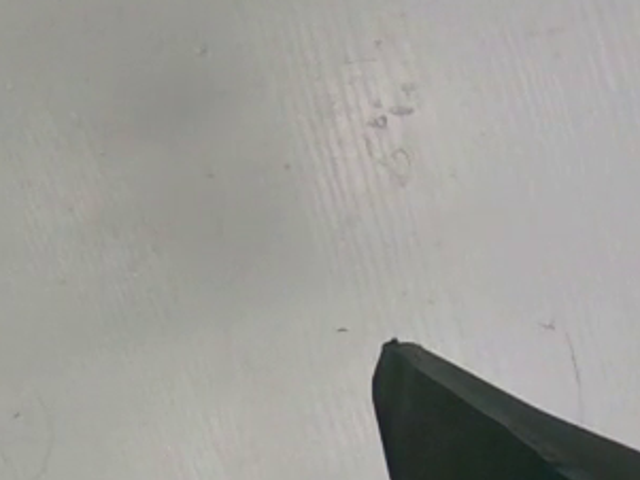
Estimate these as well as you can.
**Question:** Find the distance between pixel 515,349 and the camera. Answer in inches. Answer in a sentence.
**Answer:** It's 15.7 inches away.

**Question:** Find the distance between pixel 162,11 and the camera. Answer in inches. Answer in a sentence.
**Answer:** It's 14.1 inches away.

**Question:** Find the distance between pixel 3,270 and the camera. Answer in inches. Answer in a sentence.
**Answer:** It's 14.4 inches away.

